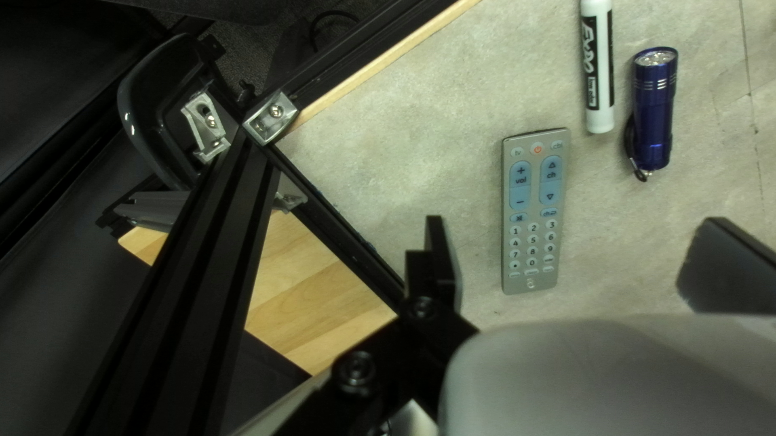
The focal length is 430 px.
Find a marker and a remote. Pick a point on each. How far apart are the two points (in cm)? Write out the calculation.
Marker: pixel (599, 64), depth ≈ 27.6 cm
Remote: pixel (534, 211), depth ≈ 33.5 cm
Difference in the image plane ≈ 9.5 cm
Depth difference = 33.5 - 27.6 = 5.9 cm
Total distance = √(difference in the image plane² + depth difference²) = √(9.5² + 5.9²) = 11.2 cm
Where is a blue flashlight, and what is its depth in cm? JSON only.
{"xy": [653, 110], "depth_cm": 29.4}
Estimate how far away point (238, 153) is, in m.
0.259
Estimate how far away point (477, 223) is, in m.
0.367
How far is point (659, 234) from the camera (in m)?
0.397
